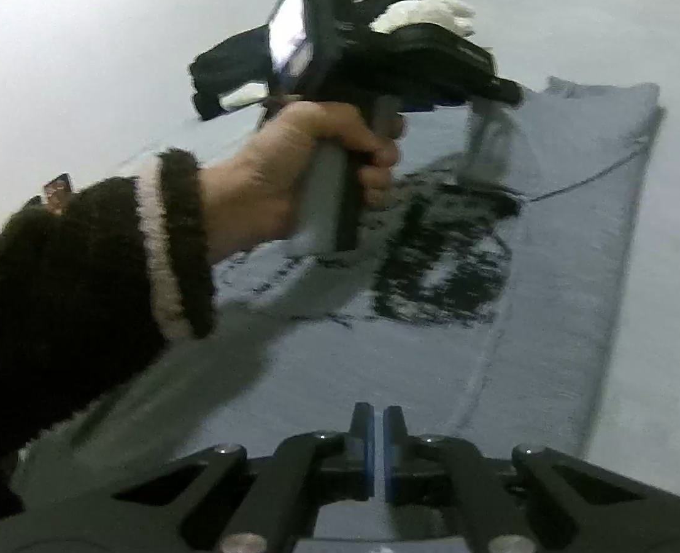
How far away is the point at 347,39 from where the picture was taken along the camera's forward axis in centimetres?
23.2

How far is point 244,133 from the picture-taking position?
0.744 meters

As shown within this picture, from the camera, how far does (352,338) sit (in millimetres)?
241

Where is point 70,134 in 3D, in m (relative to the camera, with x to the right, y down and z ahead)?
(-1.099, -0.582, 1.558)

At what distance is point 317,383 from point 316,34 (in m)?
0.190

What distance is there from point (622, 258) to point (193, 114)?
133.1 cm

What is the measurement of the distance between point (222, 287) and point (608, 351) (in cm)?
28.2

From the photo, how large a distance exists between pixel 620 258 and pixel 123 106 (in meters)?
1.929

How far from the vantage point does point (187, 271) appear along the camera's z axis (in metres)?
0.237

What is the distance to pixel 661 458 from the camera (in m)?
0.125

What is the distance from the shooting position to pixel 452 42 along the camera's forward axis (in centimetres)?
24.0

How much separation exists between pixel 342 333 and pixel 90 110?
1.832 meters

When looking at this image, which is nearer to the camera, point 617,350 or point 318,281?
point 617,350

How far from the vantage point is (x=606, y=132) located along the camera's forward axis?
0.278m

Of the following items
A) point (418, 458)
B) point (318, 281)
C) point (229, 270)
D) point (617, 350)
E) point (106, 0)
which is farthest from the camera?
point (106, 0)

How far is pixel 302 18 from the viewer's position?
0.237 m

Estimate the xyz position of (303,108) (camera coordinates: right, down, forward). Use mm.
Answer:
(-22, -95, 247)

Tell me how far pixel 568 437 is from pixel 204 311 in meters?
0.193

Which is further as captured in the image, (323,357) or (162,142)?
(162,142)

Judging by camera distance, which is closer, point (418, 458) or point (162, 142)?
point (418, 458)

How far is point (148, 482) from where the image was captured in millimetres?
73

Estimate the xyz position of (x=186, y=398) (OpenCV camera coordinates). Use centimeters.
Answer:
(-9.8, 7.5, 27.0)

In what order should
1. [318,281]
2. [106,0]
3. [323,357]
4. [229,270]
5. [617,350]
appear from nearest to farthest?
[617,350]
[323,357]
[318,281]
[229,270]
[106,0]
